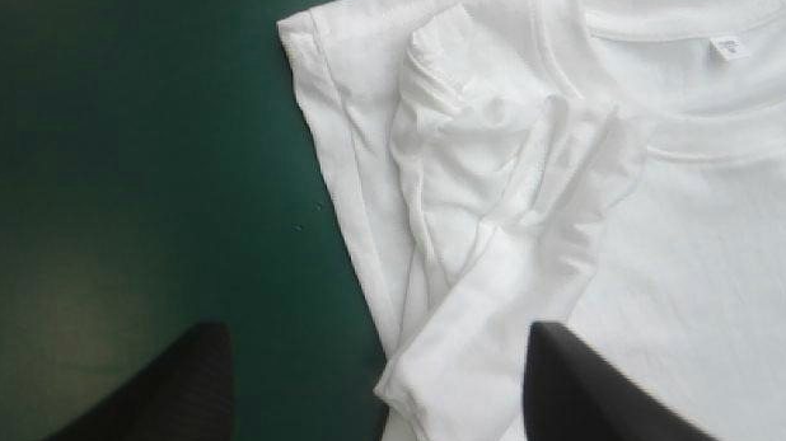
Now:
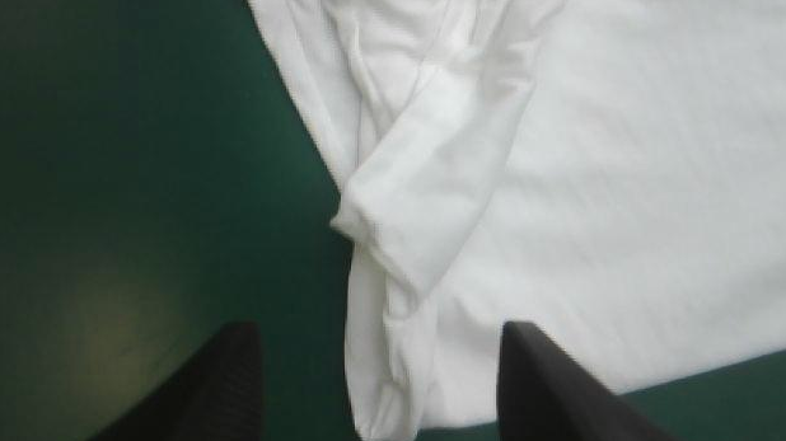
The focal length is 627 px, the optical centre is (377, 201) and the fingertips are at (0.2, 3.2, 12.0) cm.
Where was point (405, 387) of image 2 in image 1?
out of view
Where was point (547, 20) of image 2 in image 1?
[616, 200]
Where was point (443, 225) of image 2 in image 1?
[489, 412]
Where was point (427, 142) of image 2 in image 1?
[480, 313]
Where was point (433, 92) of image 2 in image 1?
[490, 257]
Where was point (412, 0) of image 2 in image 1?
[481, 160]
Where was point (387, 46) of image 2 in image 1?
[450, 204]
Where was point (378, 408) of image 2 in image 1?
out of view
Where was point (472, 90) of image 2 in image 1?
[528, 254]
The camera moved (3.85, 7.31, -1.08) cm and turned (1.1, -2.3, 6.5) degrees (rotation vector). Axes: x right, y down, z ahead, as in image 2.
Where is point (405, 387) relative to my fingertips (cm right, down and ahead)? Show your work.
In image 1: out of view, so can't triangulate
Depth by eye ≈ 26.5 cm
Right of the camera = (x - centre x) · depth / focal length = (405 - 377) · 26.5 / 627 = 1.2 cm
Down from the camera = (y - centre y) · depth / focal length = (387 - 201) · 26.5 / 627 = 7.9 cm
Offset = (right, down, depth) - fingertips = (1.2, 7.9, 26.5) - (0.2, 3.2, 12.0) = (1.0, 4.7, 14.5) cm
Between the fingers? no
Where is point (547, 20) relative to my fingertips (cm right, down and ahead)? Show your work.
In image 1: (616, 200)
Lens distortion: small
With the camera's turn undone = (616, 200) rotated by (-1.1, 2.3, -6.5) degrees = (644, 183)
Shift in y = 183 - 20 = 163 px
Pixels from centre = 183 - 201 = -18 px
Depth = (focal length · move down - pixels from centre · move ahead) / shift = (627 · 7.31 - (-18) · (-1.08)) / 163 = (4583.37 - 19.44) / 163 = 4563.93 / 163 = 28.0 cm
Right of the camera = (x - centre x) · depth / focal length = (547 - 377) · 28.0 / 627 = 7.6 cm
Down from the camera = (y - centre y) · depth / focal length = (20 - 201) · 28.0 / 627 = -8.1 cm
Offset = (right, down, depth) - fingertips = (7.6, -8.1, 28.0) - (0.2, 3.2, 12.0) = (7.4, -11.3, 16.0) cm
Between the fingers? no
